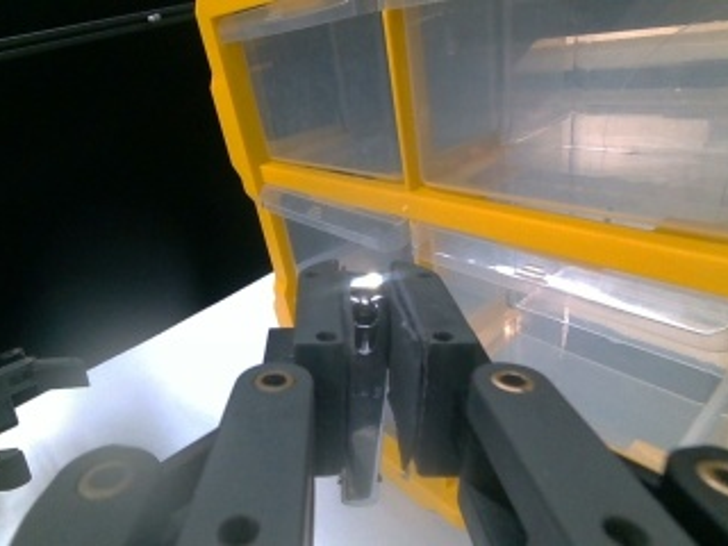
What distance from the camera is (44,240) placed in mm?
1039

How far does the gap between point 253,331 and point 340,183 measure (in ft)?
1.051

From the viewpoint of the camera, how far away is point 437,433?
81 mm

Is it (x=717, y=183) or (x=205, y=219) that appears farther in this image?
(x=205, y=219)

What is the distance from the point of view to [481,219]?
190 millimetres

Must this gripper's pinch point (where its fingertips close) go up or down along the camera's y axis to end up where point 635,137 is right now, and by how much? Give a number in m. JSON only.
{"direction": "up", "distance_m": 0.045}

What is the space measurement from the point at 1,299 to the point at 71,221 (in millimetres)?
224

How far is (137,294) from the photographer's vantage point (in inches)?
47.43

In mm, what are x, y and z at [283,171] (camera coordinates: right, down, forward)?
(-47, -58, 283)

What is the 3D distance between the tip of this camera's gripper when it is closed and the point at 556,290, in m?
0.090

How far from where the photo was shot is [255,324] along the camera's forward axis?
540 millimetres

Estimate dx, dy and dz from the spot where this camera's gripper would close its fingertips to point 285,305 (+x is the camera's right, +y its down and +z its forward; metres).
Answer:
(-0.055, 0.017, 0.234)

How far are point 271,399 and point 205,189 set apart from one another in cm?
128.0

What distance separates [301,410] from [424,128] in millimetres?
157

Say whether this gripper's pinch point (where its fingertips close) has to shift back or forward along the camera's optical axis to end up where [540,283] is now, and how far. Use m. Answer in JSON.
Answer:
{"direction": "forward", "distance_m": 0.064}

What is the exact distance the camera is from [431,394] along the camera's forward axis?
0.261 ft

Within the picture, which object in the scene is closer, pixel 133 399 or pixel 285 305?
pixel 285 305

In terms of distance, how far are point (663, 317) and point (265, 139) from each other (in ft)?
0.734

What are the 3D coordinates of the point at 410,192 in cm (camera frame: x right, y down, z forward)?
(1.9, -3.5, 21.4)

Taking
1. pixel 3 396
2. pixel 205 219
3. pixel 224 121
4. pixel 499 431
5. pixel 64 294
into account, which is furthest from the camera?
pixel 205 219

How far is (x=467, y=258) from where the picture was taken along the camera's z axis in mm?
200

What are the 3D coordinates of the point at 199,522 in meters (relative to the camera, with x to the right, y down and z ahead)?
(-0.016, 0.024, 0.046)

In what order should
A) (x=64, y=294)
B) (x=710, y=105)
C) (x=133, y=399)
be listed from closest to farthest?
(x=710, y=105) → (x=133, y=399) → (x=64, y=294)

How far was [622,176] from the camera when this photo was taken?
152mm

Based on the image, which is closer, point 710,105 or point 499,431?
point 499,431

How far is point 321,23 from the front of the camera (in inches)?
7.77

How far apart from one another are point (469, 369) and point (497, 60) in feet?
0.407
